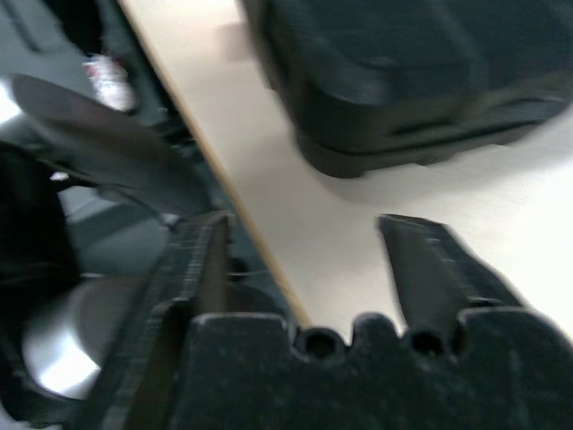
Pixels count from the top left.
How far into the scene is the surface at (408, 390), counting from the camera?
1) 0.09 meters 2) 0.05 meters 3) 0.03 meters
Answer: 2
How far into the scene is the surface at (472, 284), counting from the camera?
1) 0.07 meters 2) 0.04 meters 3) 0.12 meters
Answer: 1
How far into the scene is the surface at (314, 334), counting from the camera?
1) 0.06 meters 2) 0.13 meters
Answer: 1
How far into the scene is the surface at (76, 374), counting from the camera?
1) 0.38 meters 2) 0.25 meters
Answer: 2
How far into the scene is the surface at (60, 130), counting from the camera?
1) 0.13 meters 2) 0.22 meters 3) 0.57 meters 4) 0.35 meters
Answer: 4
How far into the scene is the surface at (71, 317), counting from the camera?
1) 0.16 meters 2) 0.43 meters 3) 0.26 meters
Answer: 3
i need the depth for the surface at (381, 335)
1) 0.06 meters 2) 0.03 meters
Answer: 1
